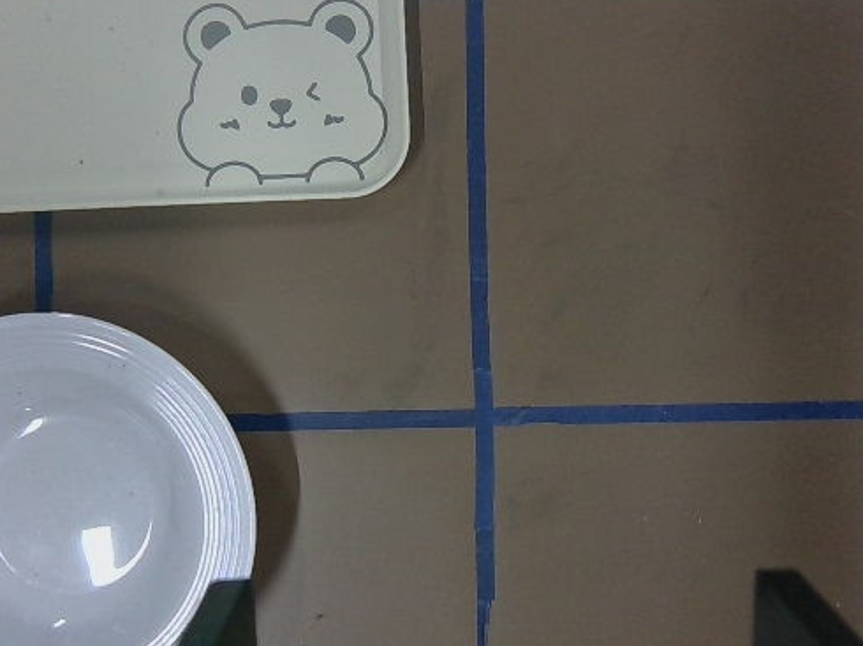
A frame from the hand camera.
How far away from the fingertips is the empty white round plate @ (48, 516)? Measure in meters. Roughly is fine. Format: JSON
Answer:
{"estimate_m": 0.38}
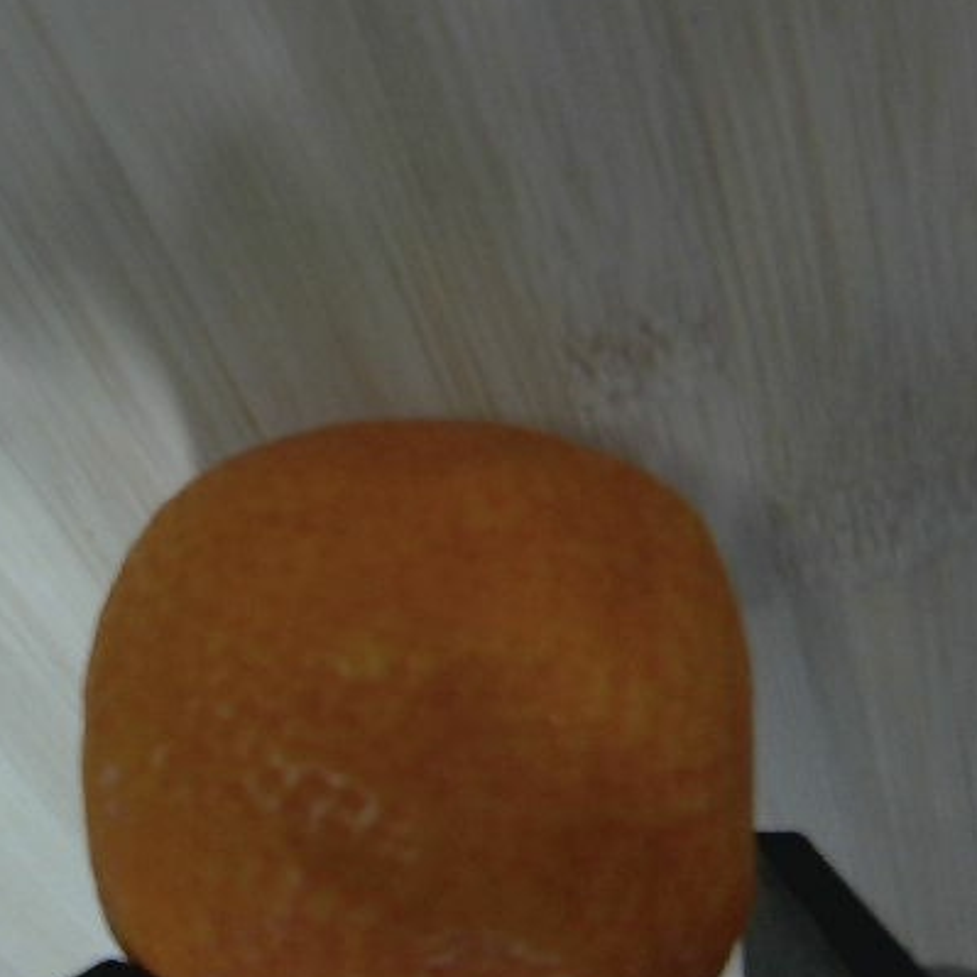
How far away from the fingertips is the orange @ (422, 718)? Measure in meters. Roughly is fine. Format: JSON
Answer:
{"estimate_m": 0.05}
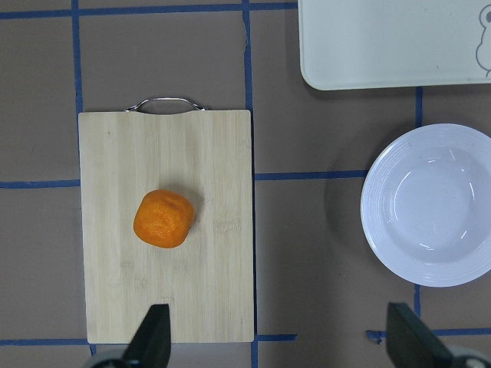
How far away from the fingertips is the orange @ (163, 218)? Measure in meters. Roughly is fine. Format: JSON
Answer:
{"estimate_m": 0.30}
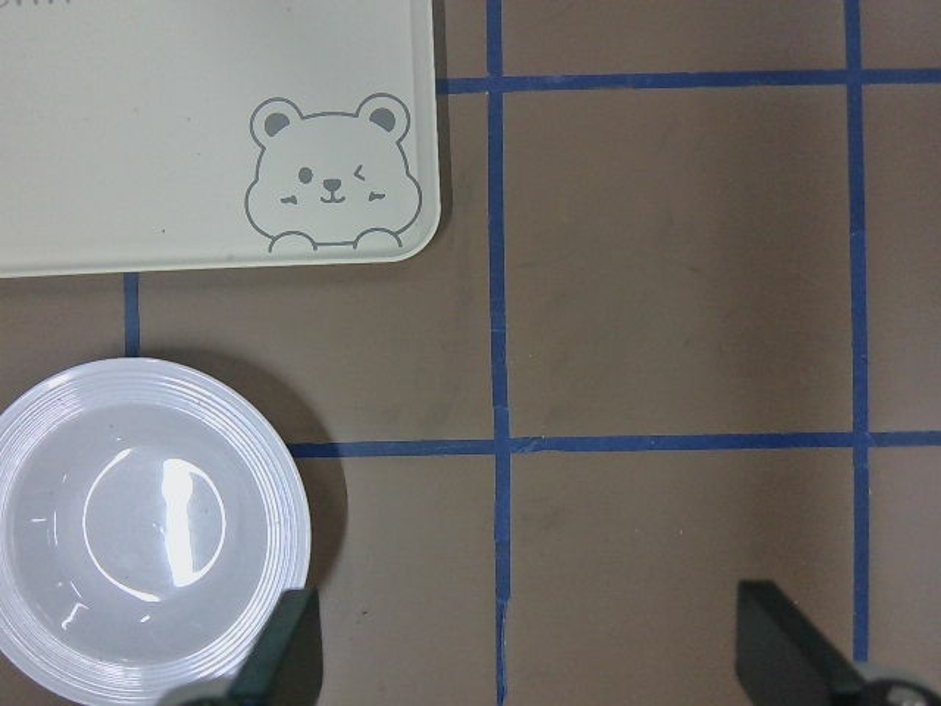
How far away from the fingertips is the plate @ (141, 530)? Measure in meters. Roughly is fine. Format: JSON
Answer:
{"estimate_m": 0.38}
